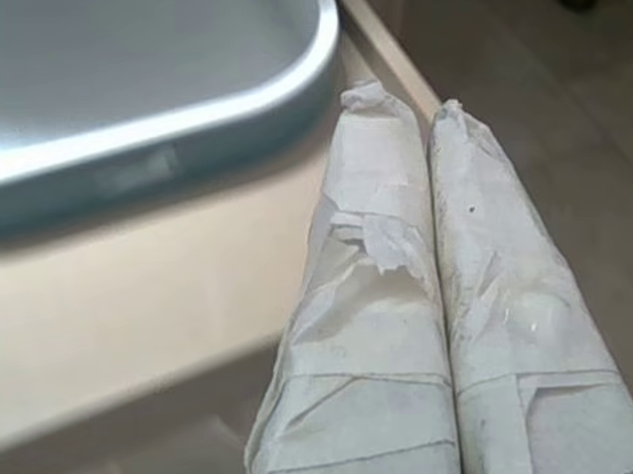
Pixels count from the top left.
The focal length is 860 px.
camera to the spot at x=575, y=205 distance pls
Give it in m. Roughly 1.737 m.
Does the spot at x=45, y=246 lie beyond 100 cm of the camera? No.
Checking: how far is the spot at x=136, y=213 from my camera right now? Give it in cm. Roughly 56.7 cm.
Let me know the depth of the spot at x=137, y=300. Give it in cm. Roughly 53.2 cm.
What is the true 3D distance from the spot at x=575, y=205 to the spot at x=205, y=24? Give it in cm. Roughly 122.3 cm.
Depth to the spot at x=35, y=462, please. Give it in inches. Roughly 20.1 in.
